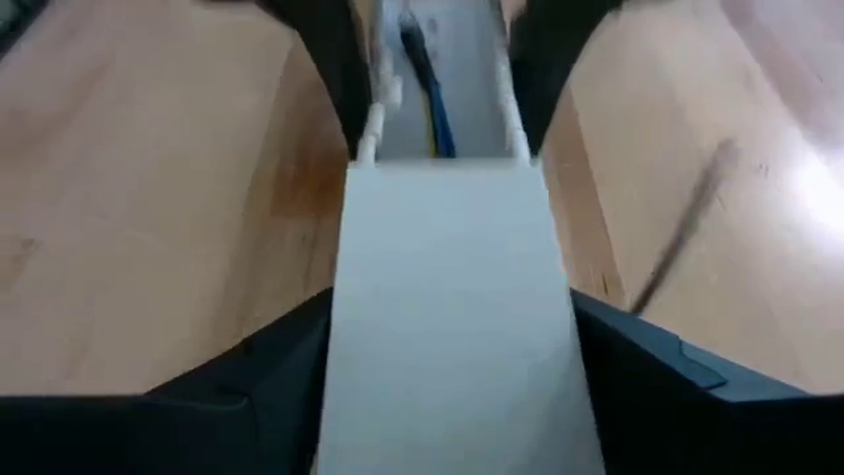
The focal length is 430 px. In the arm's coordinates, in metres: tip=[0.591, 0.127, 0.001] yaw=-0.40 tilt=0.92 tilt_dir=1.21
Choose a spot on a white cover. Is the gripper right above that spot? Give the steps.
White cover: at (449, 304)
Spot straight below the gripper: (462, 311)
Error right in the image: about -0.003 m
Error up in the image: about -0.005 m
Image right, in the arm's axes = (cos(yaw), sin(yaw)) = (cos(-0.40), sin(-0.40)) = (0.921, -0.389)
Image up, in the arm's axes = (-sin(yaw), cos(yaw)) = (0.389, 0.921)
Move = error right * image right + error up * image up = -0.003 * (0.921, -0.389) + (-0.005) * (0.389, 0.921) = (-0.005, -0.003) m
New position = tip + move = (0.591, 0.127) + (-0.005, -0.003) = (0.586, 0.124) m
Length of the move = sqrt((-0.005)^2 + (-0.003)^2) = 0.006 m
Lined up (within 0.02 m)? 0.006 < 0.02, so yes
